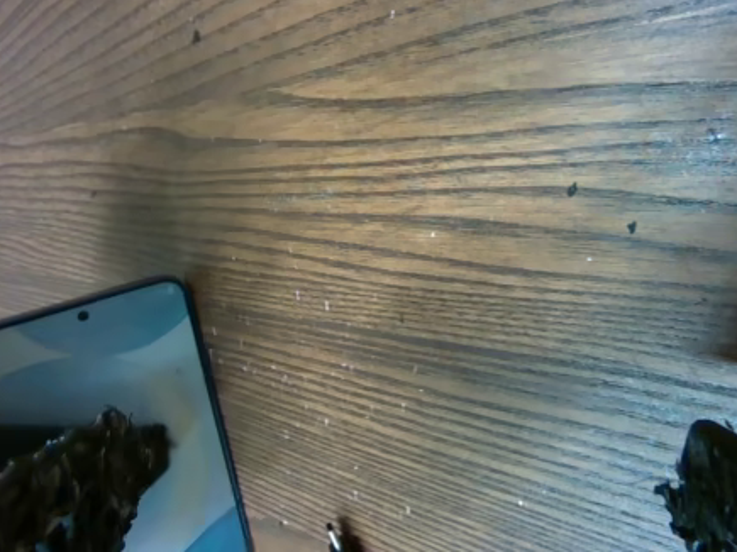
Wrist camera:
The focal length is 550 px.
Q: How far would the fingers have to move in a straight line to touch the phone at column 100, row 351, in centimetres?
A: It measures 13.6 cm.
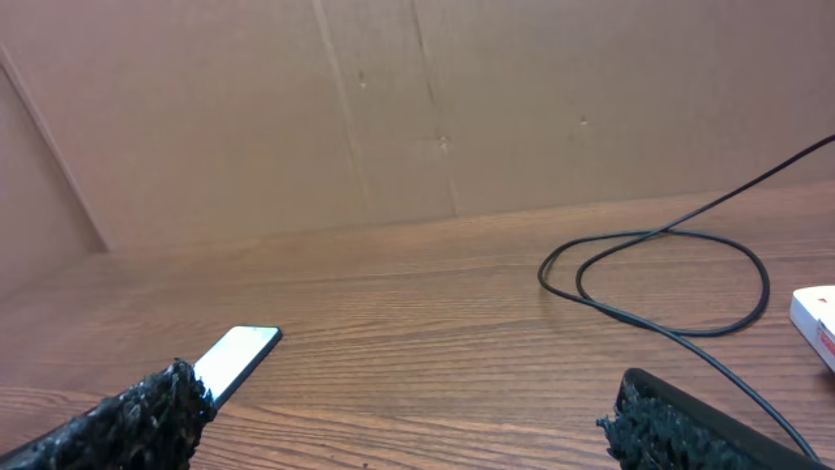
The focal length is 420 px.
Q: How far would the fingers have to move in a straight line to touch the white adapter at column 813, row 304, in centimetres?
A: It measures 35.2 cm.
